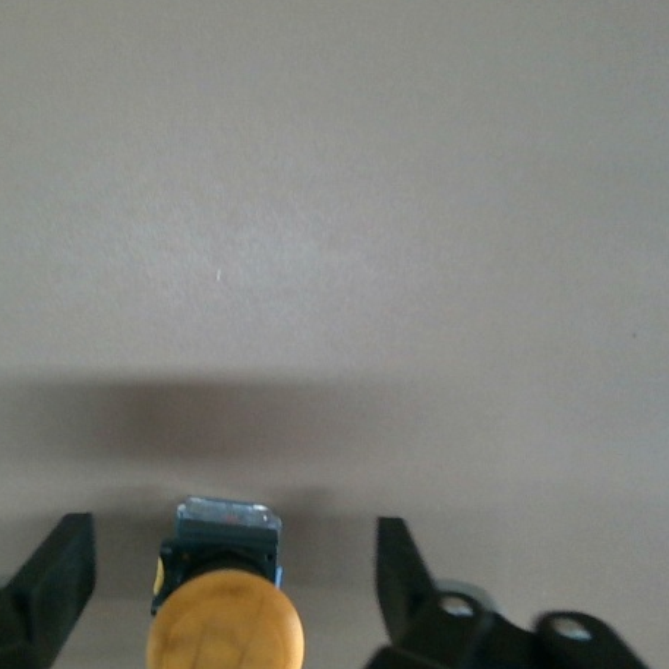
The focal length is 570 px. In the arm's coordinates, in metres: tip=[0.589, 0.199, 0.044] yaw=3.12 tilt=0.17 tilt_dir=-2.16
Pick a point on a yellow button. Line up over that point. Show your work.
Yellow button: pixel (226, 633)
Spot straight below the gripper: (237, 516)
Error right in the image ≈ -0.005 m
Error up in the image ≈ -0.015 m
Image right, in the arm's axes = (cos(yaw), sin(yaw)) = (cos(3.12), sin(3.12)) = (-1.000, 0.022)
Image up, in the arm's axes = (-sin(yaw), cos(yaw)) = (-0.022, -1.000)
Move = error right · image right + error up · image up = -0.005 · (-1.000, 0.022) + (-0.015) · (-0.022, -1.000) = (0.005, 0.015) m
Goal = tip + move = (0.589, 0.199) + (0.005, 0.015) = (0.594, 0.214) m
Distance to move = √(0.005² + 0.015²) = 0.016 m
Already lined up (within 0.02 m)? 0.016 < 0.02, so yes
